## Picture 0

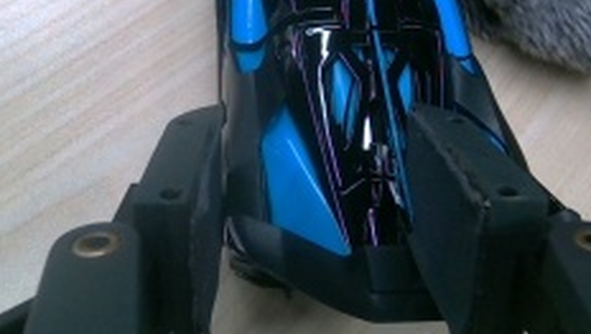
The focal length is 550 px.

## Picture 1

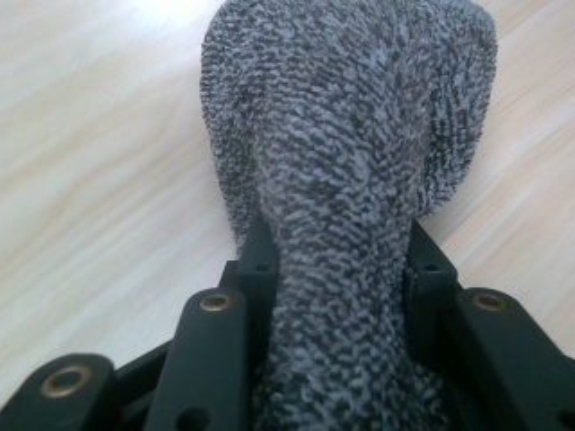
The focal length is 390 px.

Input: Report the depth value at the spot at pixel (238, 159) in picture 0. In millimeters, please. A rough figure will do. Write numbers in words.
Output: Ninety-six millimetres.
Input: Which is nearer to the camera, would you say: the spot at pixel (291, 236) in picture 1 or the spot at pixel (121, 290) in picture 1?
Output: The spot at pixel (291, 236) in picture 1.
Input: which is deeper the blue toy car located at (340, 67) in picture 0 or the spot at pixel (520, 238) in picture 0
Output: The blue toy car located at (340, 67) in picture 0.
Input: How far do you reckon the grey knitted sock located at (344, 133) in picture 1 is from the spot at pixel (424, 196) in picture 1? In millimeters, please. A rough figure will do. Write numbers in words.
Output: Thirty-nine millimetres.
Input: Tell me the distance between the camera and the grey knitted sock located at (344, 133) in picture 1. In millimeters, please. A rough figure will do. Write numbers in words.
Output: Seventy-five millimetres.
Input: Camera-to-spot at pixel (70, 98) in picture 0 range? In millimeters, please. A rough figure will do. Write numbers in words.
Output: One hundred forty-two millimetres.
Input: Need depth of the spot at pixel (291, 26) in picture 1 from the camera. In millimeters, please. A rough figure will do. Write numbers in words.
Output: Eighty-five millimetres.
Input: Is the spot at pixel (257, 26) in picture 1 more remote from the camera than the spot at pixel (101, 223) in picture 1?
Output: No.
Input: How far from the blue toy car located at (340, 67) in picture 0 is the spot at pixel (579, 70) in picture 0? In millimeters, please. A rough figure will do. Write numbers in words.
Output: One hundred ten millimetres.
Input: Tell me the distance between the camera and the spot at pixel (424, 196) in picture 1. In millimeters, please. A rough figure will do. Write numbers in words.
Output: One hundred three millimetres.
